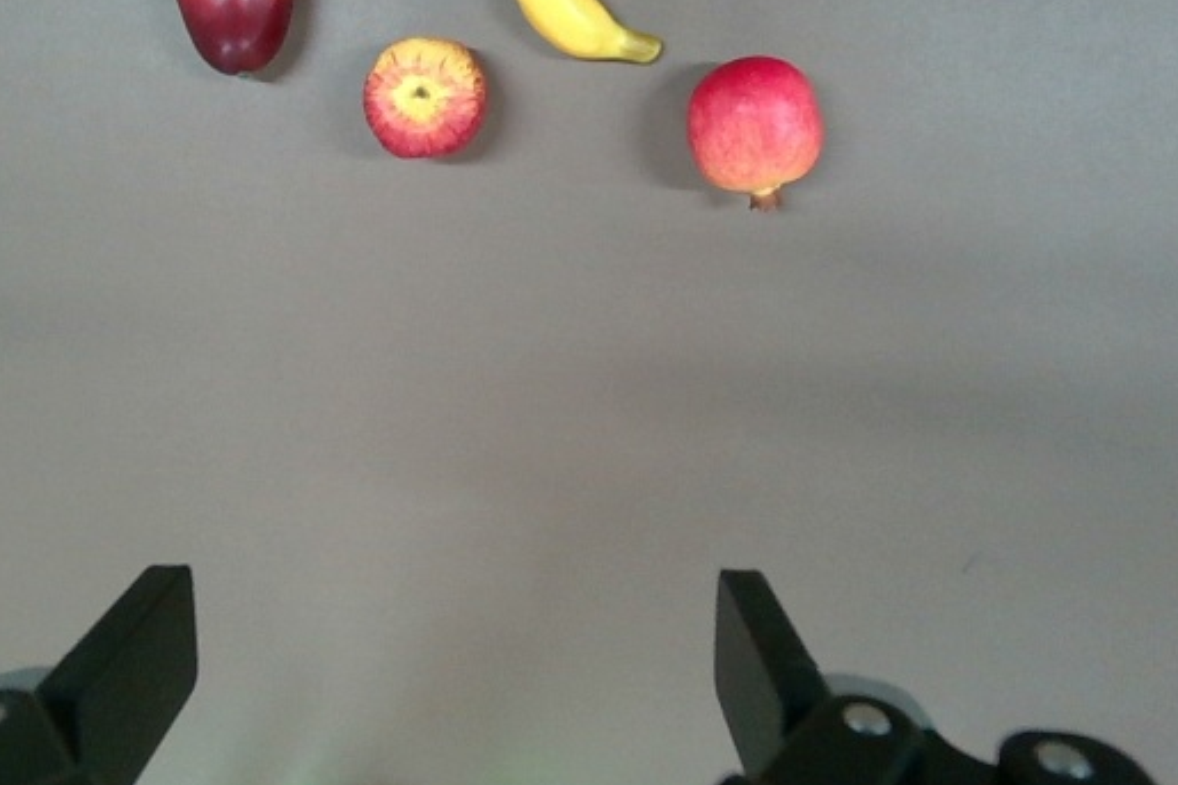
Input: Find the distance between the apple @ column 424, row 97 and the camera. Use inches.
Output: 19.6 inches
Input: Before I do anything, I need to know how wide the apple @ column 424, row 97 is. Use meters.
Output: 0.068 meters
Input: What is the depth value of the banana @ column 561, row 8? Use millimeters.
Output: 509 millimeters
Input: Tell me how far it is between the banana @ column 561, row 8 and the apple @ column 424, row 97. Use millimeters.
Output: 95 millimeters
